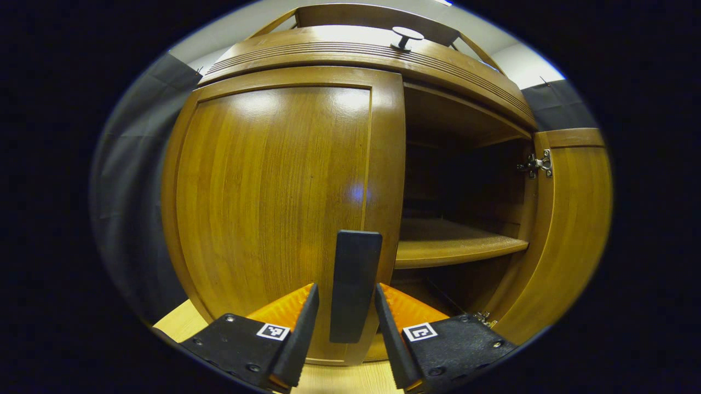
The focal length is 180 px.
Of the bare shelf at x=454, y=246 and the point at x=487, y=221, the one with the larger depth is the point at x=487, y=221.
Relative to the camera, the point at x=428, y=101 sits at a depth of 18.1 centimetres.
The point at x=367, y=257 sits 12.3 centimetres from the camera.
